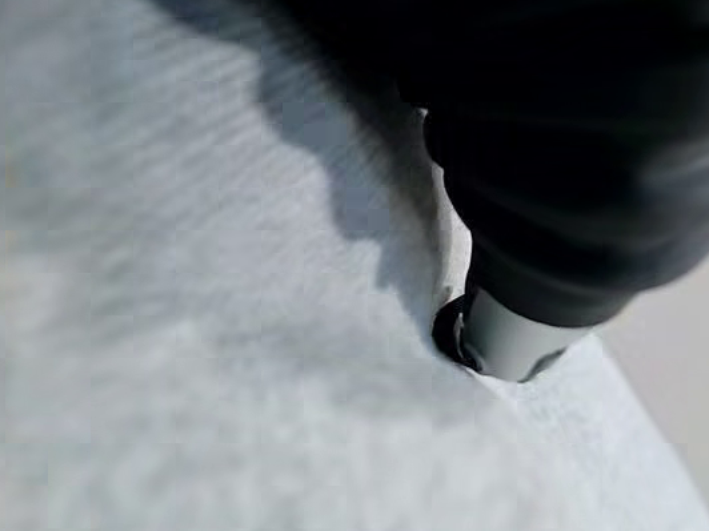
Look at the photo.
Not the pixel distance, the real one: how far is point (x=72, y=91) from point (x=115, y=493)? Answer in centimetres. No need to be exact.
Answer: approx. 6 cm
If I drew a straight line from point (x=68, y=410) to point (x=39, y=264), how long would it be? Answer in centimetres. No need to be exact.
Answer: approx. 2 cm
Estimate depth: point (x=225, y=453). Answer in centimetres. No need to be exact.
Answer: approx. 7 cm
Looking at this photo, what's the depth of point (x=72, y=91)? Answer in centimetres. No need to be exact.
Answer: approx. 7 cm
Please tell me the depth of point (x=33, y=358) as seen from the camera. Answer in centimetres. No need to be exact.
Answer: approx. 6 cm
